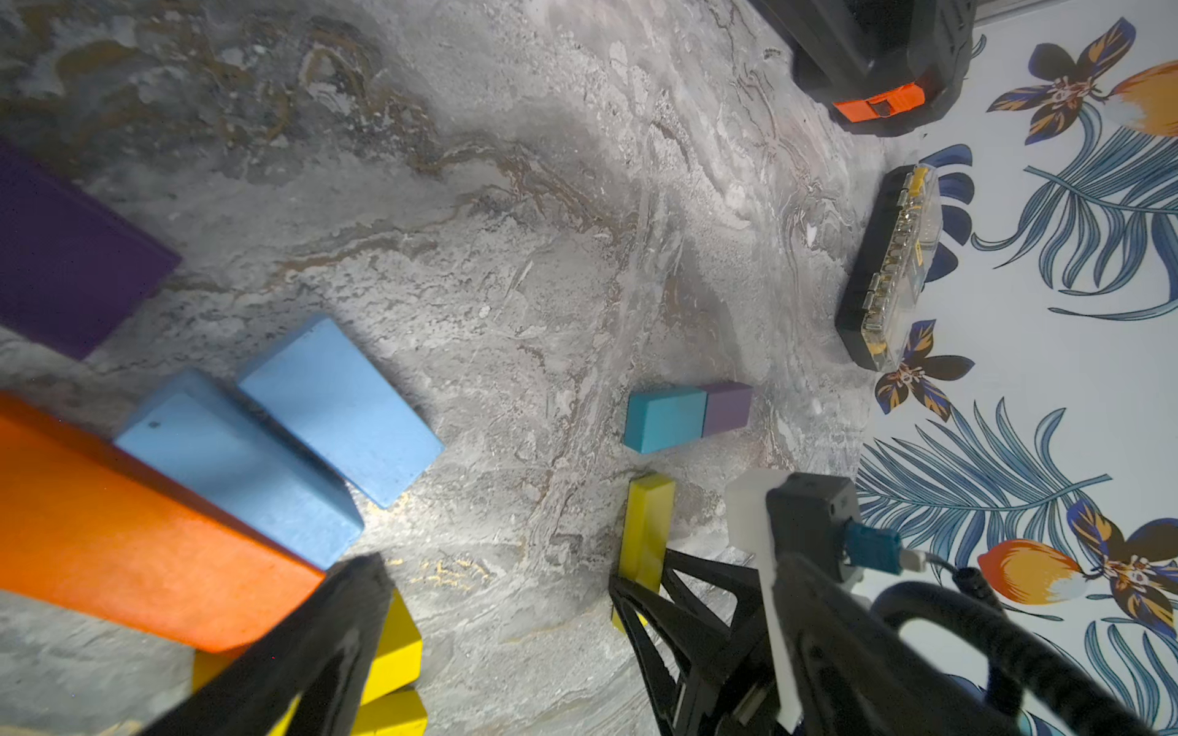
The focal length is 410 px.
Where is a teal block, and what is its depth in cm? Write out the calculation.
Location: (664, 415)
Edge pixels: (661, 390), (669, 447)
Span in the image = sqrt((669 - 661)**2 + (447 - 390)**2) = 58 px
Physical span ~ 3.4 cm
Depth = focal length * physical span / span in the image = 410 * 3.4 / 58 = 24.0 cm
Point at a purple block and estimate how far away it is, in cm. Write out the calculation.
Location: (730, 397)
Edge pixels: (725, 382), (728, 430)
Span in the image = sqrt((728 - 725)**2 + (430 - 382)**2) = 48 px
Physical span ~ 3.2 cm
Depth = focal length * physical span / span in the image = 410 * 3.2 / 48 = 27.3 cm
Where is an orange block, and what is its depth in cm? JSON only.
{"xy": [120, 548], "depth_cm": 10.1}
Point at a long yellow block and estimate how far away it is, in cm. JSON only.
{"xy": [652, 492], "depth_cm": 24.6}
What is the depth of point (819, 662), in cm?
8.3
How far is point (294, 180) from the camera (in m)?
0.123
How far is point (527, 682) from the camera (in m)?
0.222
